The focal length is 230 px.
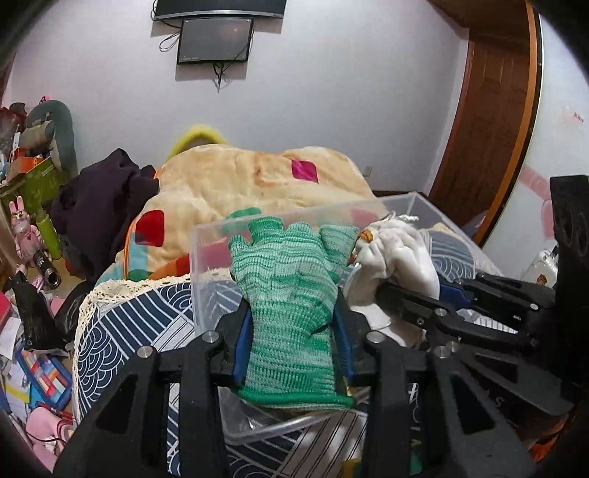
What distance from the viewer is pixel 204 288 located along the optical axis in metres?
0.150

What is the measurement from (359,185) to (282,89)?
0.904 metres

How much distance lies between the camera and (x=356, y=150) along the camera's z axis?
1621 millimetres

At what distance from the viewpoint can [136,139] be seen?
1034 mm

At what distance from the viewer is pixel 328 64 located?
1129 millimetres

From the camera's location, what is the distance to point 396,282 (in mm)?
126

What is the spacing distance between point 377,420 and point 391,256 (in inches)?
3.70

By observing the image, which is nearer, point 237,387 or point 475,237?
point 237,387

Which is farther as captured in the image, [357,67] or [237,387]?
[357,67]

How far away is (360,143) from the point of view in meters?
1.590

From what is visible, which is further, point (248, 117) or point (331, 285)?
point (248, 117)

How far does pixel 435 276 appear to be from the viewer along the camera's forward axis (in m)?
0.123

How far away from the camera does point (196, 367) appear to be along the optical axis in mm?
61

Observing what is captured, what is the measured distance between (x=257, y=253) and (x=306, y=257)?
25mm

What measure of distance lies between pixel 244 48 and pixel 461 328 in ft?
4.532

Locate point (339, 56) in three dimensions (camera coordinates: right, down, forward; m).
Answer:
(0.293, -1.184, 1.105)

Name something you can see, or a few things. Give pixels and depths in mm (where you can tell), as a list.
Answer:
- blue patterned cover (122, 324): 167 mm
- clear plastic bin (206, 235)
- beige blanket (239, 177): 589 mm
- wooden door (490, 121)
- green knitted glove (291, 294): 97 mm
- pouch (398, 257): 120 mm

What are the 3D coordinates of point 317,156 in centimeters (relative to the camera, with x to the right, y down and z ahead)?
(7.7, -27.7, 73.0)
